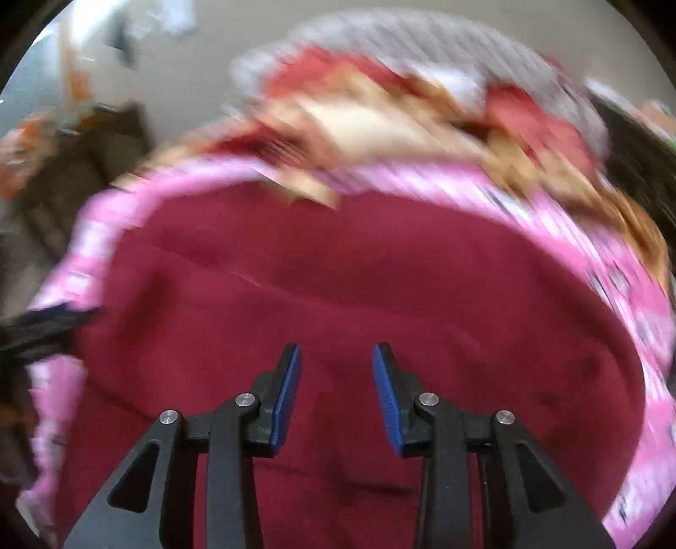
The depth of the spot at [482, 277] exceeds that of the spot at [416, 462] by 3.5 cm.
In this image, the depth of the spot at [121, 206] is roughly 26.6 cm.
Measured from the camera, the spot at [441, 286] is 13.8 cm away.
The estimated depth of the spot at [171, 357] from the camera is 14.2 cm.
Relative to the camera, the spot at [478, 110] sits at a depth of 50.3 cm.
